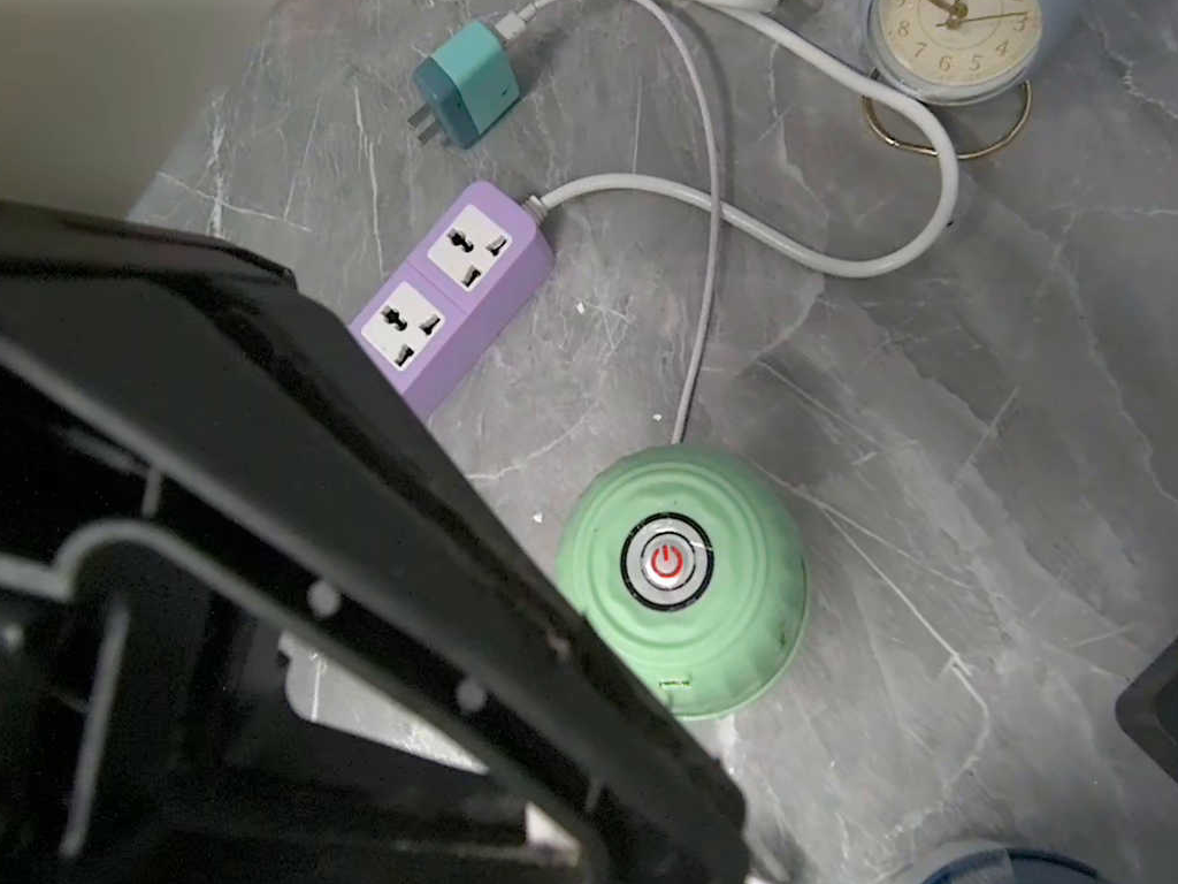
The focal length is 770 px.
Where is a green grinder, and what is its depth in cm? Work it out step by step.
Pixel: (678, 549)
Endpoints: (605, 472), (782, 674)
Size in the image = √((782 − 605)² + (674 − 472)²) = 269 px
Physical size ≈ 8.3 cm
Depth = focal length × physical size / size in the image = 770 × 8.3 / 269 = 23.8 cm
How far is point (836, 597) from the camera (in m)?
0.336
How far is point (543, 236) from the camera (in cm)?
39.3
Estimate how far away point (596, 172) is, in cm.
41.9
